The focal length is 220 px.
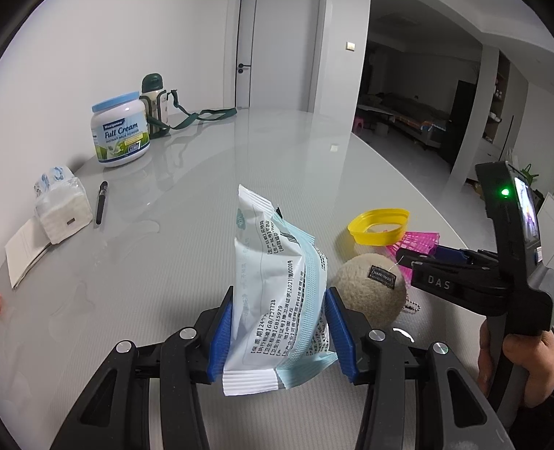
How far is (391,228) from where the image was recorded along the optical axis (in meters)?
0.286

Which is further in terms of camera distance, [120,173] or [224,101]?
[224,101]

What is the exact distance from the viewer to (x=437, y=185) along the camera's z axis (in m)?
2.289

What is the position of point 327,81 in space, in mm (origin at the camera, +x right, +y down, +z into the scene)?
(469, -1369, 1772)

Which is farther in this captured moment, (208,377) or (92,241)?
(92,241)

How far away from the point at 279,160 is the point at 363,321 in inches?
15.38

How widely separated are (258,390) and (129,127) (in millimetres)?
513

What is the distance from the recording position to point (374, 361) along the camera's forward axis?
6.1 centimetres

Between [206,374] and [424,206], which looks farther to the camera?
[424,206]

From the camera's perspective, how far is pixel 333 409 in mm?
117

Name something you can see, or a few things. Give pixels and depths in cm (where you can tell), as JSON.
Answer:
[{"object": "green-strapped bottle", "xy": [153, 101], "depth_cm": 49.0}, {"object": "tissue pack", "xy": [63, 207]}, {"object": "milk powder can", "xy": [121, 131], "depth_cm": 35.9}, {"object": "pen", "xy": [101, 203], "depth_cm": 27.9}]

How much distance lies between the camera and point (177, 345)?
0.064 meters

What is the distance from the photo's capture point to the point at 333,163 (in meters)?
0.445

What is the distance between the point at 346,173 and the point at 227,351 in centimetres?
39.3

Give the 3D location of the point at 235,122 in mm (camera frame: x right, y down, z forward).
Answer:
(-136, -333, 664)

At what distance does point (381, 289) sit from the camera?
0.157 meters

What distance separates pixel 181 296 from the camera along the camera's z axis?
0.188m

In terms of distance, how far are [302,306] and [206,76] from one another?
79.99 inches
